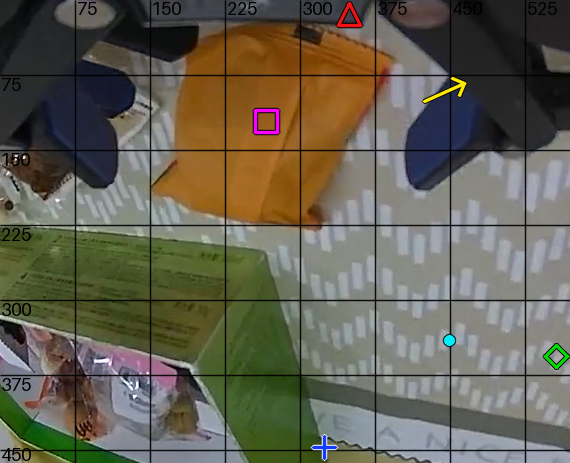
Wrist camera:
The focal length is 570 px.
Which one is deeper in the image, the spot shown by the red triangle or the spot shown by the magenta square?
The spot shown by the magenta square

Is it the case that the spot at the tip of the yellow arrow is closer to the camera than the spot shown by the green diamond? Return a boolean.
True

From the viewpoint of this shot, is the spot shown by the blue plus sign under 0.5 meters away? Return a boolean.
True

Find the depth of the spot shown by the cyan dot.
About 0.263 meters

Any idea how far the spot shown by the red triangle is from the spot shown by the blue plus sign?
About 0.366 meters

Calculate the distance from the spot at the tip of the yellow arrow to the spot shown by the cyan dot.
About 0.205 meters

